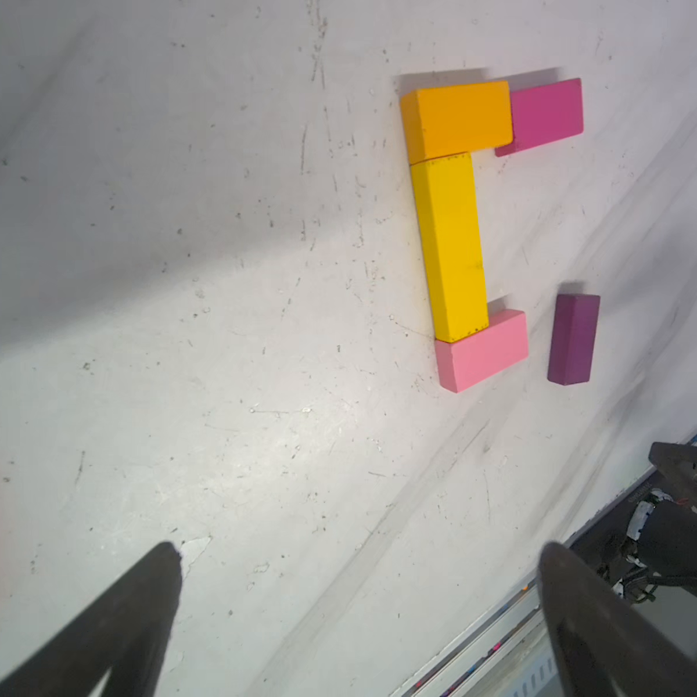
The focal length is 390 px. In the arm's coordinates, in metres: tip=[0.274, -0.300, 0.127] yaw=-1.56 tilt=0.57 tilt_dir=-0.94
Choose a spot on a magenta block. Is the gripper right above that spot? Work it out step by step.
Magenta block: at (549, 105)
Going straight down, the gripper lands at: (260, 423)
Offset right in the picture ≈ 0.165 m
Offset up in the picture ≈ 0.157 m
Picture right, in the arm's axes = (cos(yaw), sin(yaw)) = (cos(-1.56), sin(-1.56)) = (0.011, -1.000)
Picture up, in the arm's axes = (-sin(yaw), cos(yaw)) = (1.000, 0.011)
Move = offset right × picture right + offset up × picture up = 0.165 × (0.011, -1.000) + 0.157 × (1.000, 0.011) = (0.159, -0.163) m
Goal = tip + move = (0.274, -0.300) + (0.159, -0.163) = (0.433, -0.463) m
Distance to move = √(0.159² + (-0.163)²) = 0.228 m
Lined up (within 0.02 m)? 0.228 ≥ 0.02, so no
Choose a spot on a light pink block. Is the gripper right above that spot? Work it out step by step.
Light pink block: at (472, 359)
Going straight down, the gripper lands at: (260, 423)
Offset right in the picture ≈ 0.119 m
Offset up in the picture ≈ 0.022 m
Picture right, in the arm's axes = (cos(yaw), sin(yaw)) = (cos(-1.56), sin(-1.56)) = (0.011, -1.000)
Picture up, in the arm's axes = (-sin(yaw), cos(yaw)) = (1.000, 0.011)
Move = offset right × picture right + offset up × picture up = 0.119 × (0.011, -1.000) + 0.022 × (1.000, 0.011) = (0.023, -0.119) m
Goal = tip + move = (0.274, -0.300) + (0.023, -0.119) = (0.297, -0.419) m
Distance to move = √(0.023² + (-0.119)²) = 0.121 m
Lined up (within 0.02 m)? 0.121 ≥ 0.02, so no
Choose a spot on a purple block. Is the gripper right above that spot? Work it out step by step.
Purple block: at (577, 308)
Going straight down, the gripper lands at: (260, 423)
Offset right in the picture ≈ 0.213 m
Offset up in the picture ≈ 0.047 m
Picture right, in the arm's axes = (cos(yaw), sin(yaw)) = (cos(-1.56), sin(-1.56)) = (0.011, -1.000)
Picture up, in the arm's axes = (-sin(yaw), cos(yaw)) = (1.000, 0.011)
Move = offset right × picture right + offset up × picture up = 0.213 × (0.011, -1.000) + 0.047 × (1.000, 0.011) = (0.049, -0.212) m
Goal = tip + move = (0.274, -0.300) + (0.049, -0.212) = (0.323, -0.512) m
Distance to move = √(0.049² + (-0.212)²) = 0.218 m
Lined up (within 0.02 m)? 0.218 ≥ 0.02, so no
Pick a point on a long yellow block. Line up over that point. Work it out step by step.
Long yellow block: at (441, 178)
Going straight down, the gripper lands at: (260, 423)
Offset right in the picture ≈ 0.090 m
Offset up in the picture ≈ 0.112 m
Picture right, in the arm's axes = (cos(yaw), sin(yaw)) = (cos(-1.56), sin(-1.56)) = (0.011, -1.000)
Picture up, in the arm's axes = (-sin(yaw), cos(yaw)) = (1.000, 0.011)
Move = offset right × picture right + offset up × picture up = 0.090 × (0.011, -1.000) + 0.112 × (1.000, 0.011) = (0.113, -0.089) m
Goal = tip + move = (0.274, -0.300) + (0.113, -0.089) = (0.387, -0.389) m
Distance to move = √(0.113² + (-0.089)²) = 0.144 m
Lined up before moving (within 0.02 m)? 0.144 ≥ 0.02, so no
